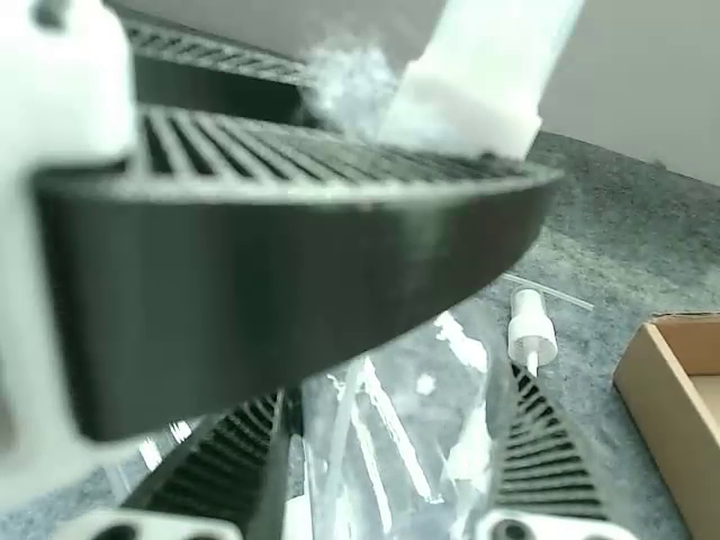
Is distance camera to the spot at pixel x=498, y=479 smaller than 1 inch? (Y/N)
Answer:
N
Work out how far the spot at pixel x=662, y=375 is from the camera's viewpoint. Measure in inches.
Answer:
Approximately 8.5 inches
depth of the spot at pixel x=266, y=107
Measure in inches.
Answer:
Approximately 3.8 inches
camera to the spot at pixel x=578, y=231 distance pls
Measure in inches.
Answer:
Approximately 13.8 inches
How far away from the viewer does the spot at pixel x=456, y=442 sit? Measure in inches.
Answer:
Approximately 3.7 inches
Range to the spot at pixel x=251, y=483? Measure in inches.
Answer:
Approximately 3.4 inches
